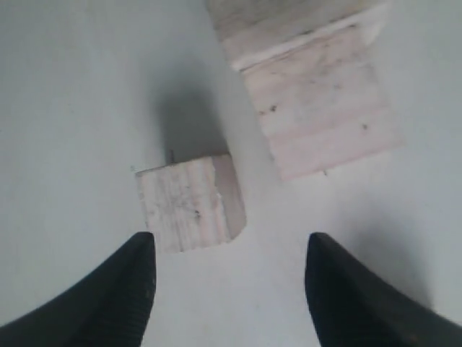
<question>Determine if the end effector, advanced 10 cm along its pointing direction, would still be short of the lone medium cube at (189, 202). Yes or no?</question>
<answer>No</answer>
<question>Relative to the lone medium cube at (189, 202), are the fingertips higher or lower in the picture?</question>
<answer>Lower</answer>
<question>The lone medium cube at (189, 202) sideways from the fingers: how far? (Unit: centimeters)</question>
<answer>2.4 cm left</answer>
